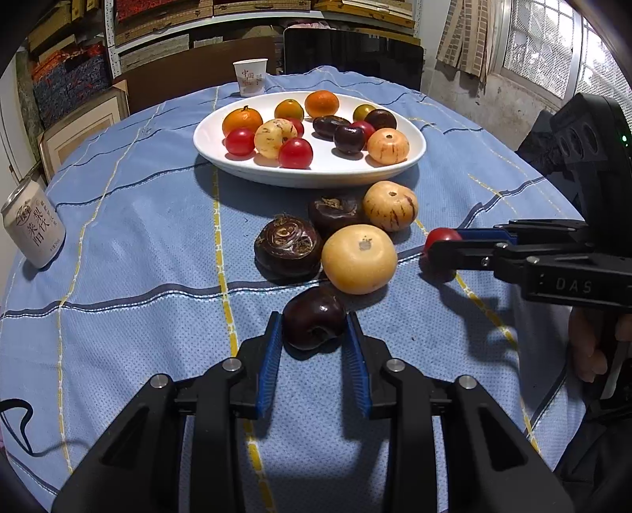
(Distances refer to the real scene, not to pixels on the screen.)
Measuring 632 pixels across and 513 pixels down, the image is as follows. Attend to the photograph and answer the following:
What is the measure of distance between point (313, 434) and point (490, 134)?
559mm

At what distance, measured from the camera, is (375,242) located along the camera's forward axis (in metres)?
0.131

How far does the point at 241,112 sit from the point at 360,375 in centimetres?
26.1

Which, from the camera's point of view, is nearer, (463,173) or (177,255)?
(177,255)

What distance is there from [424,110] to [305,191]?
37.4 cm

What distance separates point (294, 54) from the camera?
946 mm

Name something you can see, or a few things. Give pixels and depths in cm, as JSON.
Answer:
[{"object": "dark fruit", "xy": [314, 318], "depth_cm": 11.0}]

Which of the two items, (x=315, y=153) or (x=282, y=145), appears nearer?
(x=282, y=145)

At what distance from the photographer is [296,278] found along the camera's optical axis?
0.151 meters

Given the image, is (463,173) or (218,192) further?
(463,173)

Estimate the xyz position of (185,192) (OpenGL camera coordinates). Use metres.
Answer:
(-0.122, 0.065, -0.204)

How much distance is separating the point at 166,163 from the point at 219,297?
209mm

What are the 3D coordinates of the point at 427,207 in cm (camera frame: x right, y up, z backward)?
(10.6, 4.9, -20.2)

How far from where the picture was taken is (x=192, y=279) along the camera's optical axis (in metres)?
0.145

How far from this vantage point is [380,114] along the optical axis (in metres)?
0.236

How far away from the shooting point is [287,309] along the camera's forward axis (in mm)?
118

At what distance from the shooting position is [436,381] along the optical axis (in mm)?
70

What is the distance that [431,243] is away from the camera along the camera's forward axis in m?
0.147
